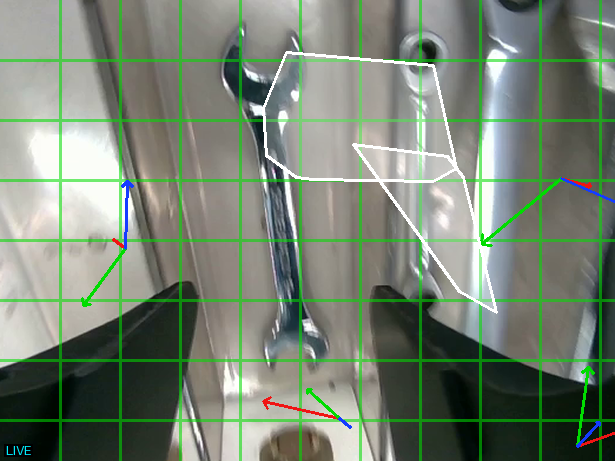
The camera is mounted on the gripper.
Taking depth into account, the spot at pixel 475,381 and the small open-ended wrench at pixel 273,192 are 0.144 metres apart.
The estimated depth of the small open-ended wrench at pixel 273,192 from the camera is 0.202 metres.
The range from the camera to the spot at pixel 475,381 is 0.070 metres.
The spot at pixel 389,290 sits 0.136 metres from the camera.
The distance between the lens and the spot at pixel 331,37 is 0.177 metres.
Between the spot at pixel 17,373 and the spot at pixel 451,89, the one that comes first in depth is the spot at pixel 17,373.
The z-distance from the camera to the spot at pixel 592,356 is 0.200 metres.
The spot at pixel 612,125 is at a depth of 0.175 metres.
